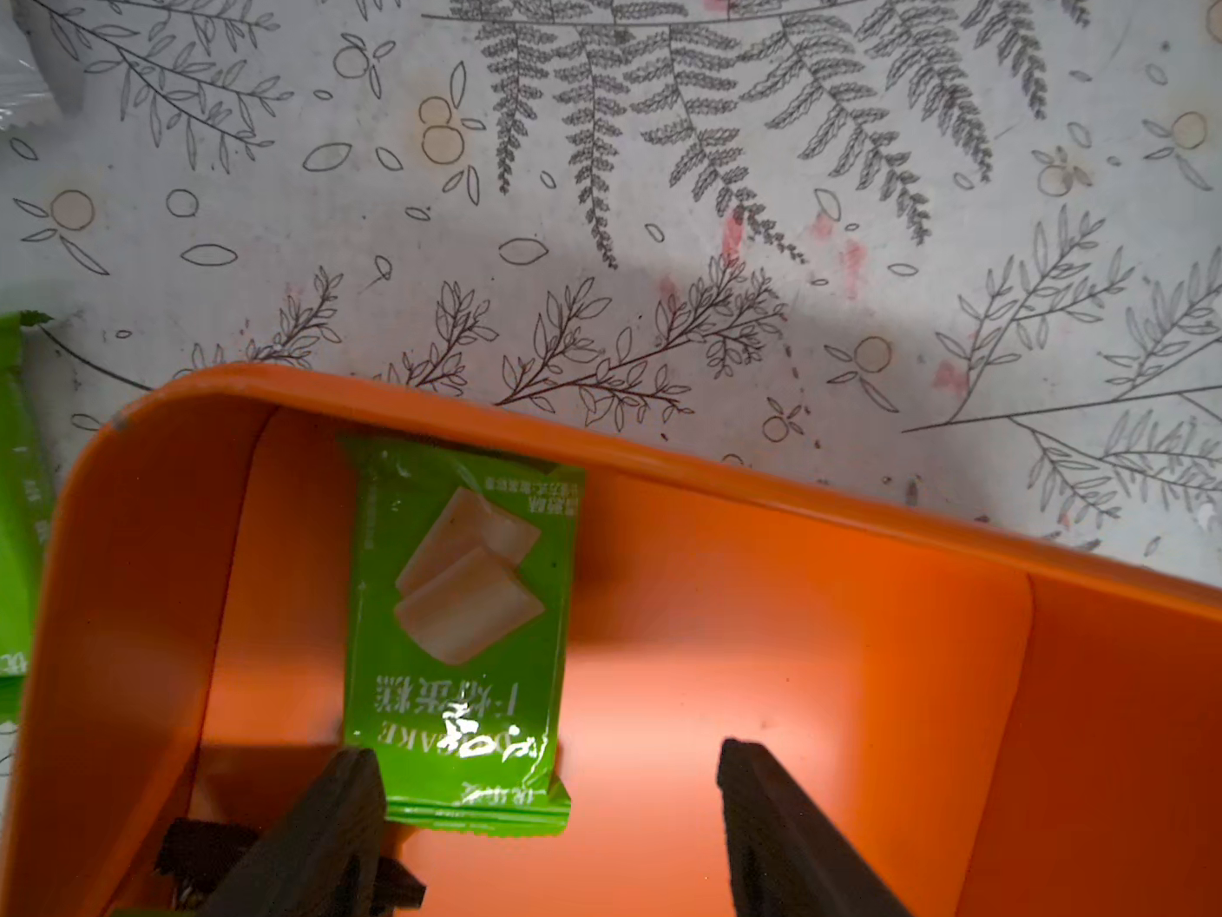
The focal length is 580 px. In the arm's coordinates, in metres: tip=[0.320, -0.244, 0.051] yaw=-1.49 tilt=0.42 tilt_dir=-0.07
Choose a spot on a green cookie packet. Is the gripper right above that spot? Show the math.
Green cookie packet: pixel (463, 626)
Spot straight below the gripper: (529, 709)
Error right in the image ≈ -0.013 m
Error up in the image ≈ 0.015 m
Image right, in the arm's axes = (cos(yaw), sin(yaw)) = (cos(-1.49), sin(-1.49)) = (0.081, -0.997)
Image up, in the arm's axes = (-sin(yaw), cos(yaw)) = (0.997, 0.081)
Move = error right × image right + error up × image up = -0.013 × (0.081, -0.997) + 0.015 × (0.997, 0.081) = (0.014, 0.014) m
Goal = tip + move = (0.320, -0.244) + (0.014, 0.014) = (0.334, -0.230) m
Length of the move = √(0.014² + 0.014²) = 0.01980 m
Lined up (within 0.02 m)? 0.01980 < 0.02, so yes
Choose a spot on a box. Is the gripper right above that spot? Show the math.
Box: pixel (824, 636)
Spot straight below the gripper: (529, 709)
Error right in the image ≈ 0.071 m
Error up in the image ≈ 0.004 m
Image right, in the arm's axes = (cos(yaw), sin(yaw)) = (cos(-1.49), sin(-1.49)) = (0.081, -0.997)
Image up, in the arm's axes = (-sin(yaw), cos(yaw)) = (0.997, 0.081)
Move = error right × image right + error up × image up = 0.071 × (0.081, -0.997) + 0.004 × (0.997, 0.081) = (0.010, -0.070) m
Goal = tip + move = (0.320, -0.244) + (0.010, -0.070) = (0.330, -0.314) m
Length of the move = √(0.010² + (-0.070)²) = 0.071 m
Lined up (within 0.02 m)? 0.071 ≥ 0.02, so no
